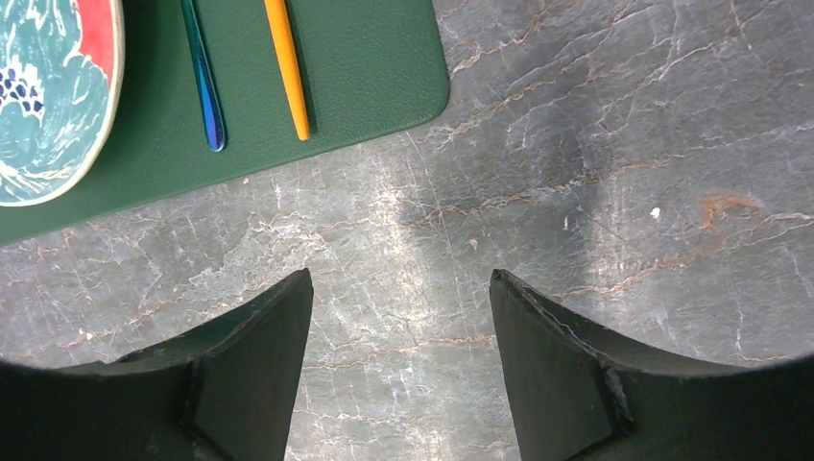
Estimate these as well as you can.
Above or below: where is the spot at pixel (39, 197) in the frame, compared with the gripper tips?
In the frame, the spot at pixel (39, 197) is above the gripper tips.
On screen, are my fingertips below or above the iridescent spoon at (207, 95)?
In the photo, the fingertips are below the iridescent spoon at (207, 95).
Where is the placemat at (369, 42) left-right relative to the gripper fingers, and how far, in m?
Something like 0.014 meters to the left.
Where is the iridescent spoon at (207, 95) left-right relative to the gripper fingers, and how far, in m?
Something like 0.096 meters to the left.
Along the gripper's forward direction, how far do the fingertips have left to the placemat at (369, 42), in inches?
The placemat at (369, 42): 3.6 inches.
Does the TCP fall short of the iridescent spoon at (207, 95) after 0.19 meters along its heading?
no
